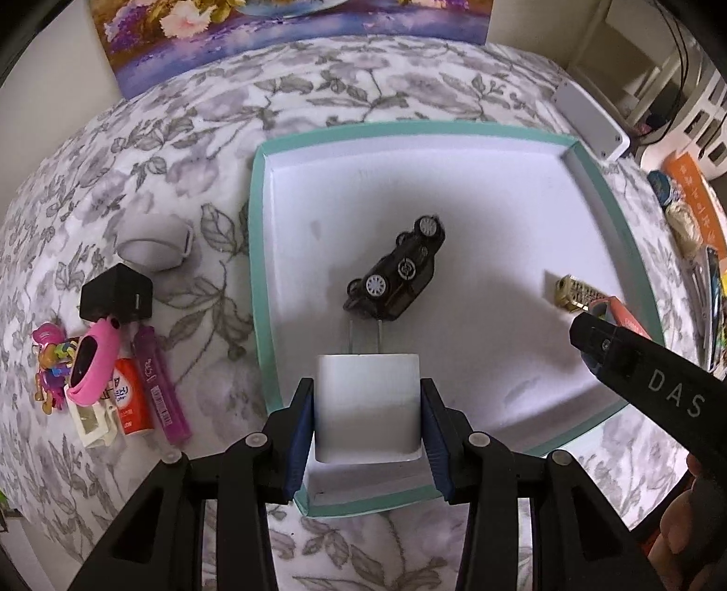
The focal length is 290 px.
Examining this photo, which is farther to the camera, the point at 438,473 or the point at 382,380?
the point at 382,380

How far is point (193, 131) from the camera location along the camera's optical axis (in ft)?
0.716

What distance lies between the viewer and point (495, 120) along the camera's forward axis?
230mm

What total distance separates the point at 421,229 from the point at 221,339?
13.5 centimetres

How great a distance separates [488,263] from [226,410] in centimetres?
19.0

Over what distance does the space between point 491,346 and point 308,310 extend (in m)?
0.113

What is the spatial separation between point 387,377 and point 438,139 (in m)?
0.186

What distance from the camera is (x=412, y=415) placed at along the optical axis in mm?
101

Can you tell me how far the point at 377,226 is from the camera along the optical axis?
184mm

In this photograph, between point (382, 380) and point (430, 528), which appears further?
point (430, 528)

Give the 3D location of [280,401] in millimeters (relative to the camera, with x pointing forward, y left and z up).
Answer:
(133, 42, -52)

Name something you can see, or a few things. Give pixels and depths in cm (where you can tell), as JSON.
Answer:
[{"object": "gold patterned lighter", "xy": [569, 292], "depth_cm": 15.7}, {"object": "black cube adapter", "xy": [116, 295], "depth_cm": 13.1}, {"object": "pink watch", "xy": [91, 360]}, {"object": "white plug charger", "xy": [367, 412], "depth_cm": 10.0}, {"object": "purple tube", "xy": [159, 384], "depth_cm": 14.3}, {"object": "flower painting", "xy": [290, 27]}]

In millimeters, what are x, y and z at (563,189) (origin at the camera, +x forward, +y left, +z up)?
(204, -182, 100)

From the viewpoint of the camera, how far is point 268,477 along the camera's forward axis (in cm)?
6.3

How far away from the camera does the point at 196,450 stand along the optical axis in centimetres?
14.1

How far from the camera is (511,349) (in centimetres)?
16.1

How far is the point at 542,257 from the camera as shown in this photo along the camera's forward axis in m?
0.181

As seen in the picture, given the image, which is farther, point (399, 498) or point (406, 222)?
point (406, 222)
